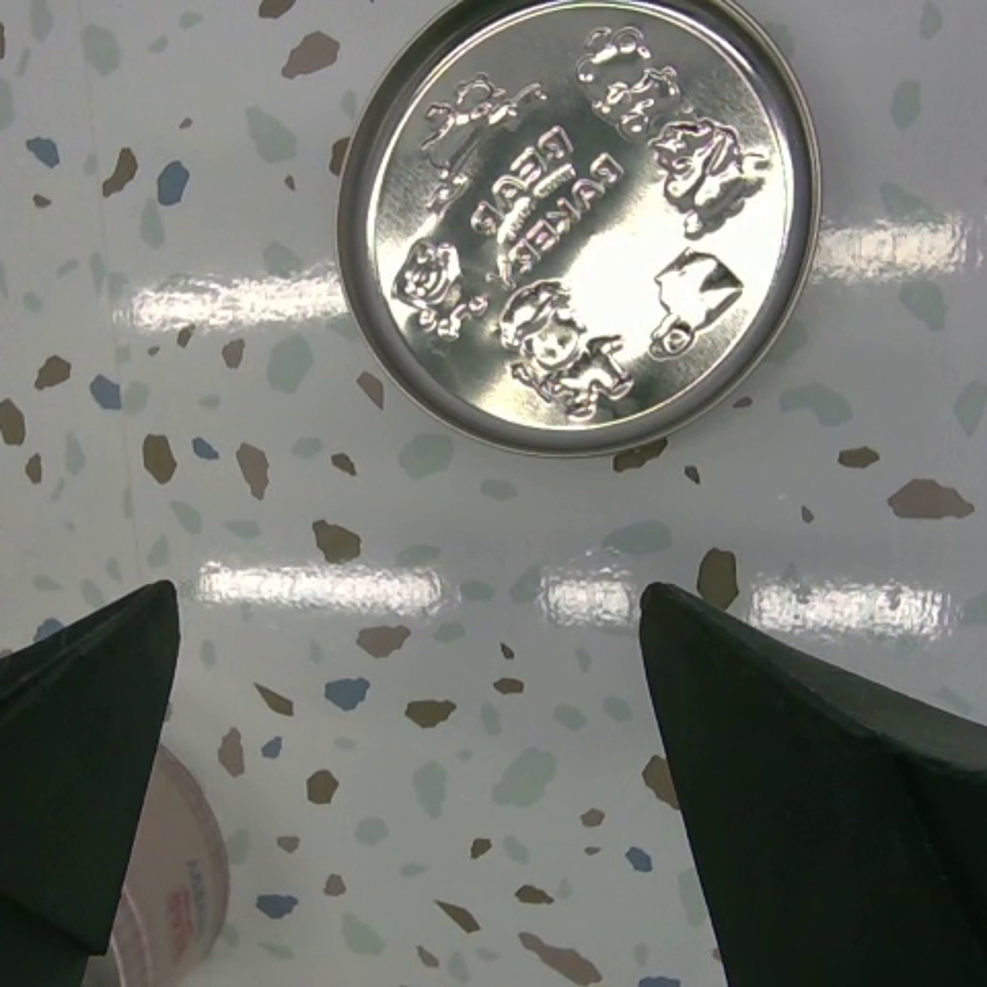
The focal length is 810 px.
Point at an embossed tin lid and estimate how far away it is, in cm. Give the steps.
Location: (578, 196)
Opposite edges: (338, 227), (817, 227)
Apparent span = 817 - 338 = 479 px
Actual span ≈ 14.0 cm
Distance from the camera = focal length * actual span / apparent span = 810 * 14.0 / 479 = 23.7 cm
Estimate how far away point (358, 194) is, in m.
0.256
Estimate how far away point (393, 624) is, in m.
0.287
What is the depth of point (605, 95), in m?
0.232
